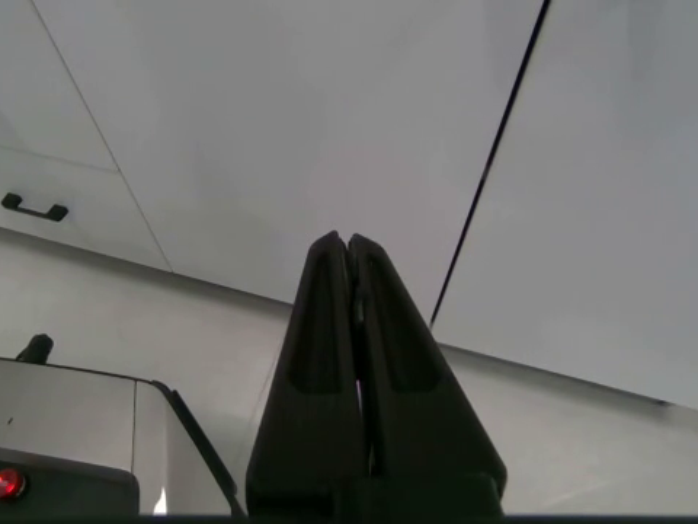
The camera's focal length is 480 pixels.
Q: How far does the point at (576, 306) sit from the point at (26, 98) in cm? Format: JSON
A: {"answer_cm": 56.9}
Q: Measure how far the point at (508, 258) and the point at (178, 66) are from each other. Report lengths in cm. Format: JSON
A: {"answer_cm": 31.9}
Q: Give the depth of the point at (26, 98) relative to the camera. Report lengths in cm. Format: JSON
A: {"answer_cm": 44.5}
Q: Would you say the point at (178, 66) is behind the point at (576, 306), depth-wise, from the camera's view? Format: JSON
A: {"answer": false}
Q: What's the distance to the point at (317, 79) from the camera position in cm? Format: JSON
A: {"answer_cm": 33.5}
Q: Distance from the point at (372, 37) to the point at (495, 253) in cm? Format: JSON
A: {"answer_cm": 21.9}
